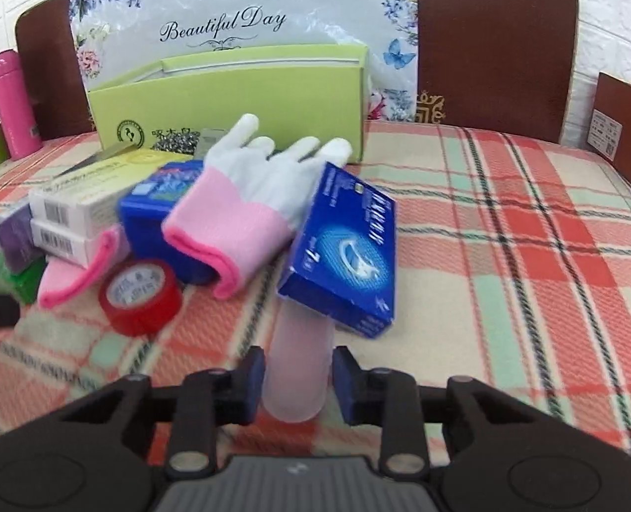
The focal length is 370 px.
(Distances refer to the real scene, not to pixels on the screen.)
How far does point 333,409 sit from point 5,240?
222 mm

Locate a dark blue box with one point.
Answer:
(345,253)

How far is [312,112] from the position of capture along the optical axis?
0.293 metres

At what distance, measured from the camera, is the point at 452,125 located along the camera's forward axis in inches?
16.91

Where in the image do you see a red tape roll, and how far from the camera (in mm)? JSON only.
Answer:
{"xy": [141, 297], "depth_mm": 179}

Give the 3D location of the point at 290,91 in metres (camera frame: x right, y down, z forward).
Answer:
(-0.019, -0.135, 0.282)

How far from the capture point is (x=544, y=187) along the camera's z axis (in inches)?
11.67

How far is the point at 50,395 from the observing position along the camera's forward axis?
0.473 ft

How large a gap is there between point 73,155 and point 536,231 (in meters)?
0.537

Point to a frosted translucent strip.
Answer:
(298, 367)

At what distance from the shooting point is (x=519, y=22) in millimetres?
326

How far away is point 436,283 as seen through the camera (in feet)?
0.692

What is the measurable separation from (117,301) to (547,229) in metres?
0.305

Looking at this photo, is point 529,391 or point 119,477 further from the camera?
point 529,391

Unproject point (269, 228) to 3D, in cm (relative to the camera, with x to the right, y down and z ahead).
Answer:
(-2.5, -1.5, 19.8)

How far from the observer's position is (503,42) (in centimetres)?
34.8

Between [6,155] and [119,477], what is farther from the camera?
[6,155]

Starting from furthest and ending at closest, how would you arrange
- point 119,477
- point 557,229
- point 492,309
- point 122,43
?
point 122,43 > point 557,229 > point 492,309 > point 119,477

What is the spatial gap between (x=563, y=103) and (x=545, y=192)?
200 millimetres

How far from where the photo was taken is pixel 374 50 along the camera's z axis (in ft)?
1.271
